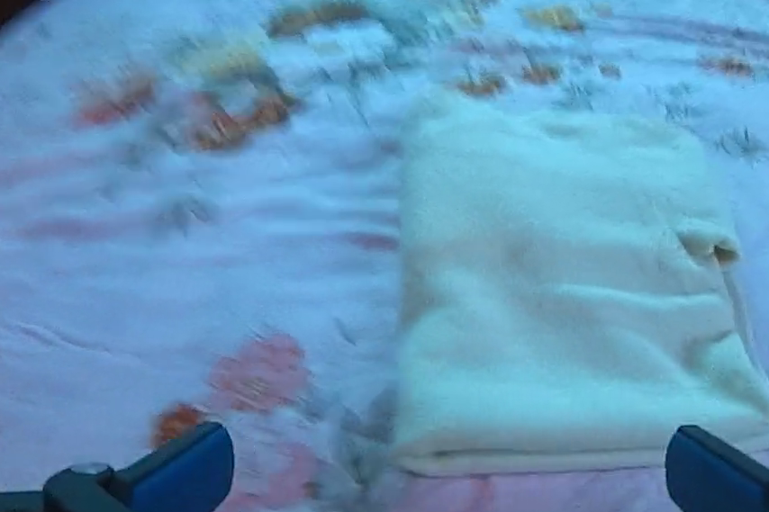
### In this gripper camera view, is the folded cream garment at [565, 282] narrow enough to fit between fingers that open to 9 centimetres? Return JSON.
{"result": false}

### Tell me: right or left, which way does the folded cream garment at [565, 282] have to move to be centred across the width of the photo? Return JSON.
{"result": "left"}

